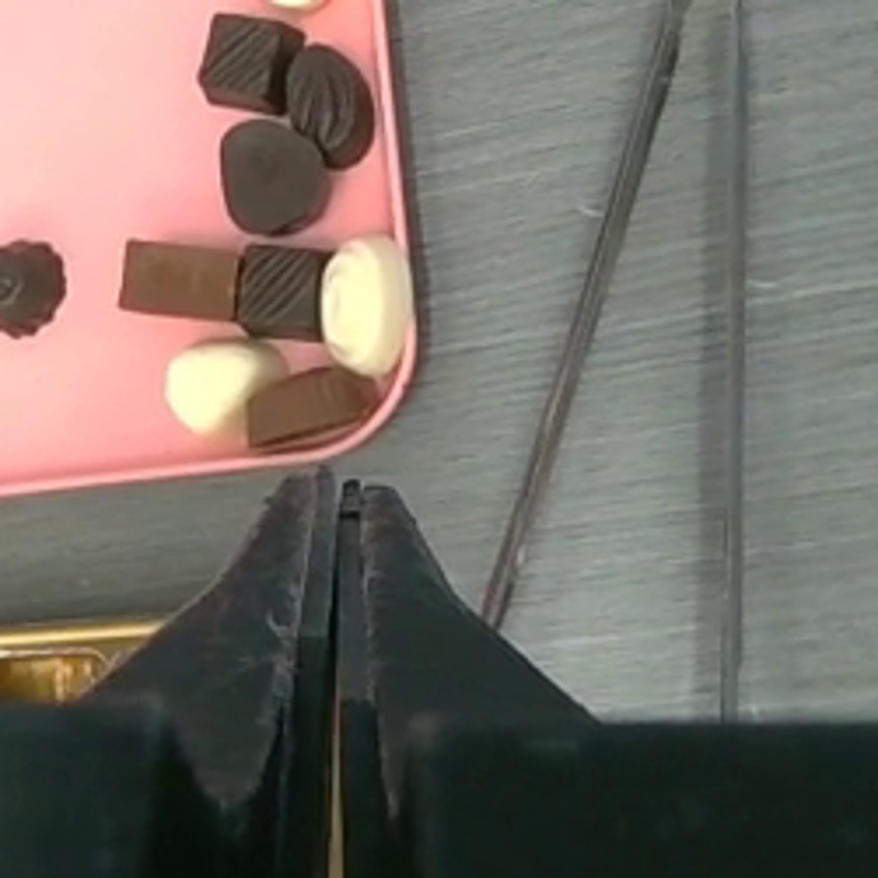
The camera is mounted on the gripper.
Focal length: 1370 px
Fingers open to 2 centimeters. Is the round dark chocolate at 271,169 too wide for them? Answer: yes
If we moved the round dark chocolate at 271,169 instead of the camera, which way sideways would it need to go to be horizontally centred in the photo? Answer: right
